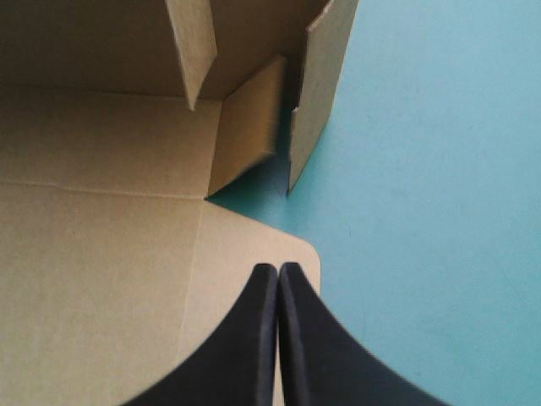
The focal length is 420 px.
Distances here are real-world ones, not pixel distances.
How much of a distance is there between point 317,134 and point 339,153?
0.098 ft

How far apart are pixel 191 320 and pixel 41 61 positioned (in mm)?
232

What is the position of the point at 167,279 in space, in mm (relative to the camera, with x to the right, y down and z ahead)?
(-77, 72, 315)

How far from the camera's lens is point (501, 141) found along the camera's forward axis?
0.38 meters

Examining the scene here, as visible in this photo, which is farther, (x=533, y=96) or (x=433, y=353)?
(x=533, y=96)

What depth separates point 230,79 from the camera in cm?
34.4

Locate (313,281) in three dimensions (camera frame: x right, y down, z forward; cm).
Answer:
(3.3, 7.5, 31.9)

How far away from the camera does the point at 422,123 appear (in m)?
0.39

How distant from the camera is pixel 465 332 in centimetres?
30.7

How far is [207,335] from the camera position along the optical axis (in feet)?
0.98

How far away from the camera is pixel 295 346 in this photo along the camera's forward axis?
78 millimetres

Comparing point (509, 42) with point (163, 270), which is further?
point (509, 42)

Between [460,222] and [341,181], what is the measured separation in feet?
0.33

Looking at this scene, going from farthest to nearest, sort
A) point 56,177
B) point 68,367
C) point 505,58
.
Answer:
point 505,58, point 56,177, point 68,367

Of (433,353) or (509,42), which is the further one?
(509,42)

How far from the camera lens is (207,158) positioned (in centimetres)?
36.1

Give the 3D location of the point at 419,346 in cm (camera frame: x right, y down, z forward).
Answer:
(10.7, 11.7, 30.2)

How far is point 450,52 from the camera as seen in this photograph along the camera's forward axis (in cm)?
42.7

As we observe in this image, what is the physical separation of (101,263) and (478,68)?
0.39 m

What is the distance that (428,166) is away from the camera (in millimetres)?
368

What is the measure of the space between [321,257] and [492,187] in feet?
0.54

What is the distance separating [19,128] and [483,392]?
418 mm

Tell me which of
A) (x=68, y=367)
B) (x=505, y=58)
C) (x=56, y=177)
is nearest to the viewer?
(x=68, y=367)
